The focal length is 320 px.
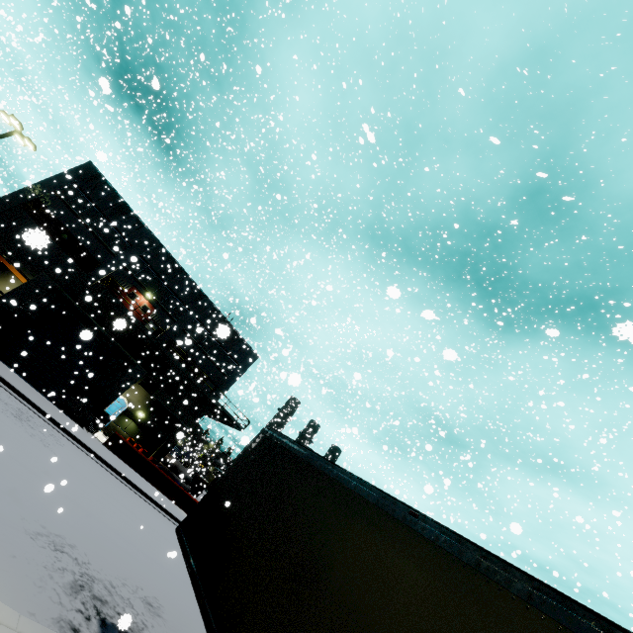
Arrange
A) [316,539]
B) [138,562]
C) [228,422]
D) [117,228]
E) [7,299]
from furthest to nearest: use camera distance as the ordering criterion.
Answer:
[228,422], [117,228], [7,299], [138,562], [316,539]

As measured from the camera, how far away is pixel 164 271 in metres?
32.0

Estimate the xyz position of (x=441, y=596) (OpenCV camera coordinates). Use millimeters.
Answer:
(1275, 2857, 3225)

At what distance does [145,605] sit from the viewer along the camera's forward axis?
7.78m

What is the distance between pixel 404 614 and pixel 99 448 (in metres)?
21.4

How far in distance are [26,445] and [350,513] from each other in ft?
40.4

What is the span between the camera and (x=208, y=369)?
3344 cm

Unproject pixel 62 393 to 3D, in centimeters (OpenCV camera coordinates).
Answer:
(-1628, 492, 2031)

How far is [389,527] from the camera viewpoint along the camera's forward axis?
4.11m

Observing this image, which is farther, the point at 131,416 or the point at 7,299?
the point at 131,416

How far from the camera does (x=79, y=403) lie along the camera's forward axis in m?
20.5

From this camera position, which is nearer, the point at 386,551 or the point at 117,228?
the point at 386,551

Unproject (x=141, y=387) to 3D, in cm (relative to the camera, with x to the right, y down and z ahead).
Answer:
(-1636, 663, 2966)

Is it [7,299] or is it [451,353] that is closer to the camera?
[451,353]

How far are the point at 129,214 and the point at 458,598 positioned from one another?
3615 cm

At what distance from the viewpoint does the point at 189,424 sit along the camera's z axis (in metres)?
30.4

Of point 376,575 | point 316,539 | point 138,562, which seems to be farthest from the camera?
point 138,562

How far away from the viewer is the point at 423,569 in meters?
3.51

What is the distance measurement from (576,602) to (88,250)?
35.3m

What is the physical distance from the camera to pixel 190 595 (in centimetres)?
1068

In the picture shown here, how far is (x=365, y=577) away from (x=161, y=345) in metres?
28.3

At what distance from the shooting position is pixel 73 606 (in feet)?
18.8

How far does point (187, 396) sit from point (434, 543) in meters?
32.2
